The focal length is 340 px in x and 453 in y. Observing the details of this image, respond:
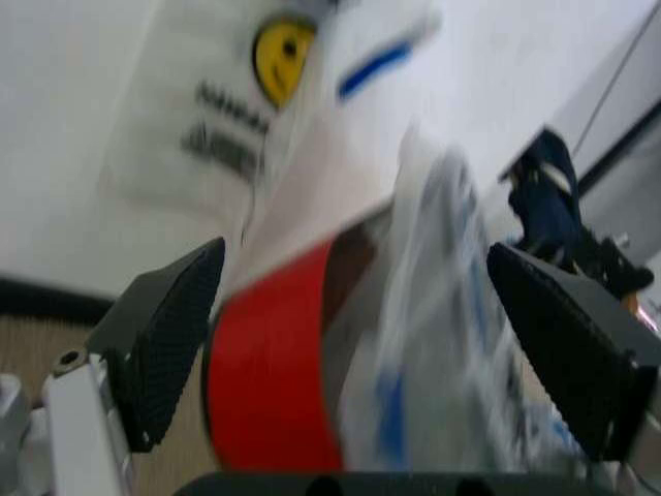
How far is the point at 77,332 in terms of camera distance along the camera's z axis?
1.582 ft

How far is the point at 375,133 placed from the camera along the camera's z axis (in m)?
0.49

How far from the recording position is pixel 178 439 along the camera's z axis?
0.51m

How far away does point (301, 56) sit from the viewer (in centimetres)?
38.3
